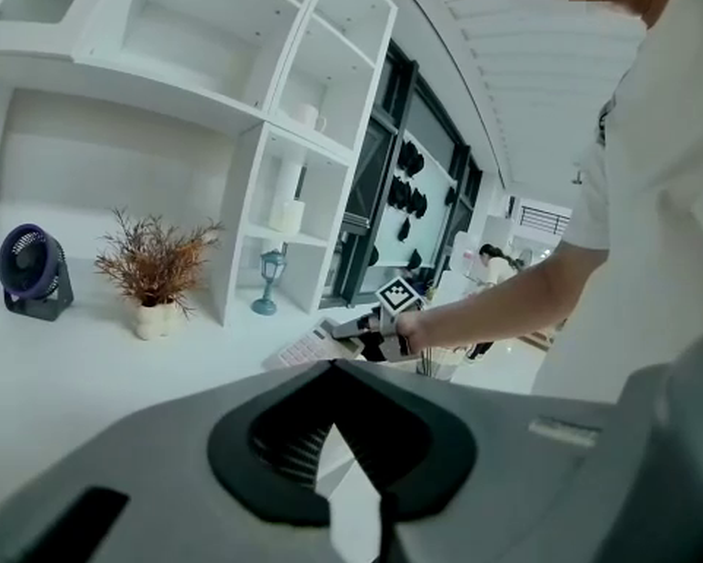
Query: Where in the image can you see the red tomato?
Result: I can't find the red tomato in this picture.
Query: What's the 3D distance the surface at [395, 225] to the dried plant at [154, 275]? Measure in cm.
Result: 199.3 cm.
